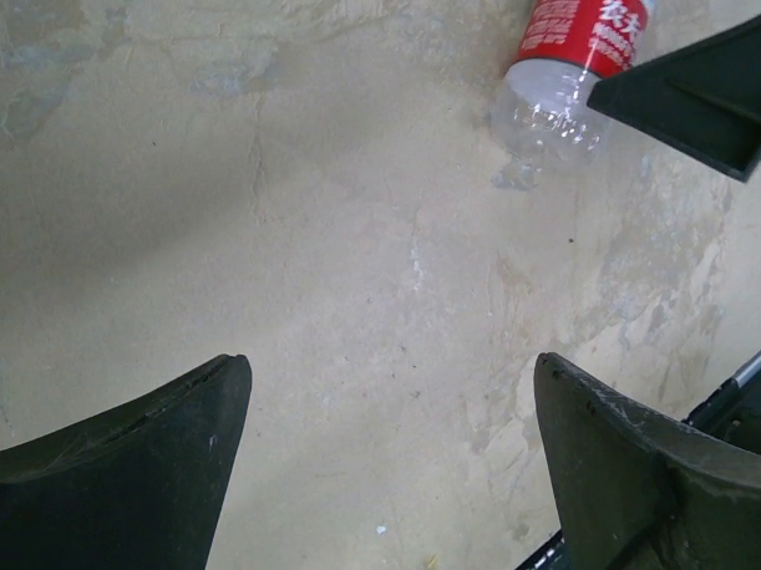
left/right shift for the bottle (centimetres): right 10
the bottle camera depth (centimetres): 27
